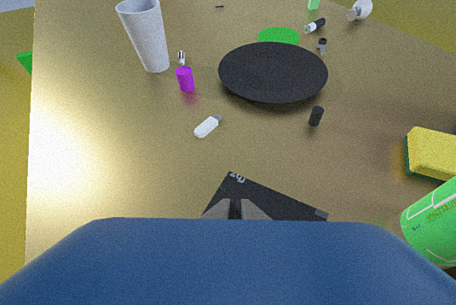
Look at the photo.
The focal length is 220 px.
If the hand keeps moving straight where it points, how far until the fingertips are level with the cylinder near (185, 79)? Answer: 11.3 inches.
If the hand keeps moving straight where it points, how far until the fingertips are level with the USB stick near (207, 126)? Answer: 8.9 inches.
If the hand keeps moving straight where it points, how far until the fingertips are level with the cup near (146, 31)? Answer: 11.6 inches.
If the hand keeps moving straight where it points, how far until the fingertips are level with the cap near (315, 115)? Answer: 8.7 inches.
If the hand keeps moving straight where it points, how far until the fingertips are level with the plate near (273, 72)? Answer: 13.4 inches.
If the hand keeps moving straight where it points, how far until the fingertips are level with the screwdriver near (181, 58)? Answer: 14.4 inches.
